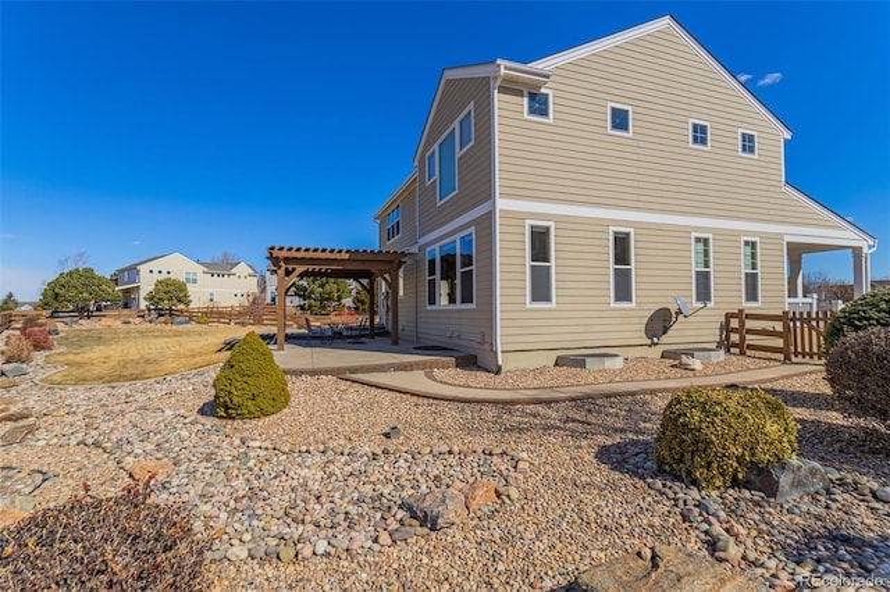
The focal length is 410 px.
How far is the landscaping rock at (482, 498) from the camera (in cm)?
334.2
